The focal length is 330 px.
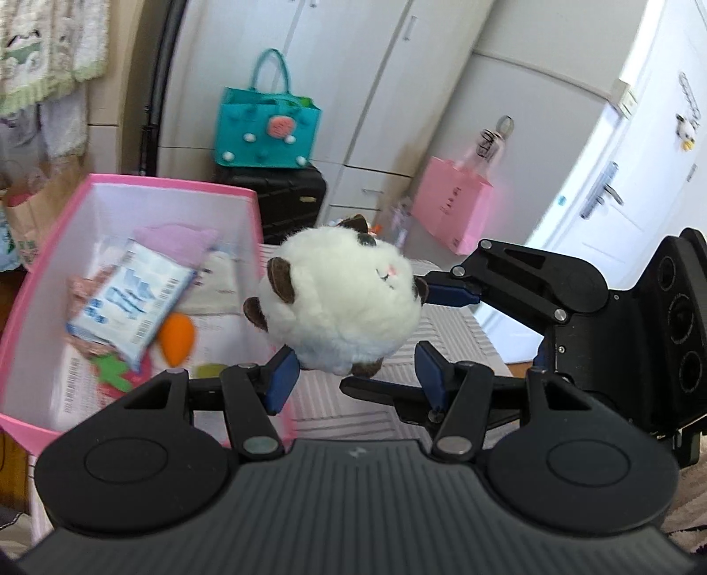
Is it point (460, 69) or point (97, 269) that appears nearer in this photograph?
point (97, 269)

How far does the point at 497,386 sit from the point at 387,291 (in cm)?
5.9

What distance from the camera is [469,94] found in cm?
107.5

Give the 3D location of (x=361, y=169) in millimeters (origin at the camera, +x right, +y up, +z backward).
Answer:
(22, 403, -1239)

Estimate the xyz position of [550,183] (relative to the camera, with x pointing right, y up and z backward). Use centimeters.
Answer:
(55.3, 25.5, -79.6)

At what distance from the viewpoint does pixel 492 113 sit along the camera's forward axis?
0.98 m

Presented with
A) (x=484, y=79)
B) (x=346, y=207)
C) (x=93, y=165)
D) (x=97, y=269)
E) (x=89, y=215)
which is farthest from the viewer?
(x=346, y=207)

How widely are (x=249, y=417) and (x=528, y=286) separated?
156mm

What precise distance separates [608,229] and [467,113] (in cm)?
68.3

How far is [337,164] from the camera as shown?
3.876 feet

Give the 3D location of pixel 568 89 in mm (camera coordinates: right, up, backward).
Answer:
(623, 539, -703)

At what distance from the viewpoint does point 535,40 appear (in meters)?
0.78

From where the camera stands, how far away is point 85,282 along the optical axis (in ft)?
0.77

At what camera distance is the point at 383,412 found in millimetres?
319

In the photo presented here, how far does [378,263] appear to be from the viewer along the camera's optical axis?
0.442 feet

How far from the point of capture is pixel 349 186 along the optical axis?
127.4 cm

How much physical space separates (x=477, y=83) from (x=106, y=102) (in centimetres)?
131.9

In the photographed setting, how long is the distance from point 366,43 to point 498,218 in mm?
712

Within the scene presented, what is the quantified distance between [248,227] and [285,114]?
0.61 metres

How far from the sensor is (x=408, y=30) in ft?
2.90

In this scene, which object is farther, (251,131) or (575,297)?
(251,131)

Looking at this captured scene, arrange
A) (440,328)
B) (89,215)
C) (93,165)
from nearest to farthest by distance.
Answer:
1. (89,215)
2. (440,328)
3. (93,165)

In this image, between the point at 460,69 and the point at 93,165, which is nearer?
the point at 93,165
